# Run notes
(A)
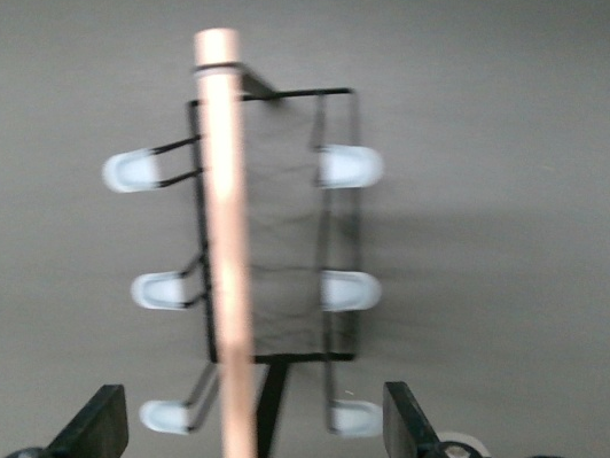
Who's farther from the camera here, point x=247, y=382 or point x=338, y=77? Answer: Point x=338, y=77
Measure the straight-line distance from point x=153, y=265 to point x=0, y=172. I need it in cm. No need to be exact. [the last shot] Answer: 16 centimeters
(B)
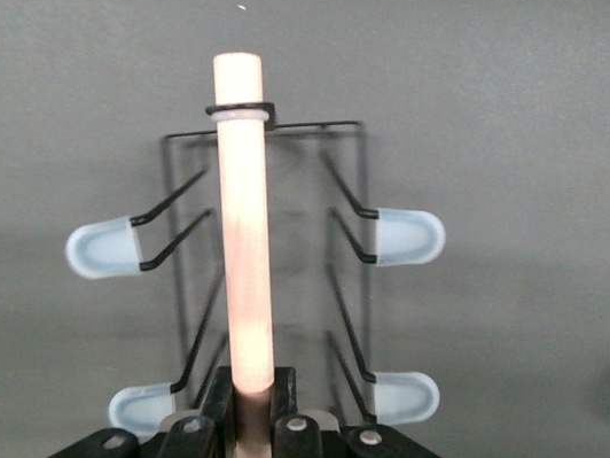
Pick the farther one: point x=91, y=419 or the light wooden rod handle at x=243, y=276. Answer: Point x=91, y=419
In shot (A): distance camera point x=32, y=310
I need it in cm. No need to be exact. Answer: 40 centimeters
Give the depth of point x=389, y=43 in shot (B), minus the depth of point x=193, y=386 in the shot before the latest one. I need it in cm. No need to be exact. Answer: -8 centimeters
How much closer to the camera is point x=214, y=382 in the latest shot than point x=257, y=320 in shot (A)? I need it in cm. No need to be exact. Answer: 24 centimeters
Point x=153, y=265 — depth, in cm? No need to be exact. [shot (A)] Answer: 38 centimeters
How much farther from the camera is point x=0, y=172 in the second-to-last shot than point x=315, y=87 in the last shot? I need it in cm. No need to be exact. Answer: 6 centimeters
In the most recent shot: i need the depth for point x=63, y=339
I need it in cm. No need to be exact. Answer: 33 centimeters
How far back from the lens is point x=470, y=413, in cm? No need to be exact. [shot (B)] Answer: 37 centimeters
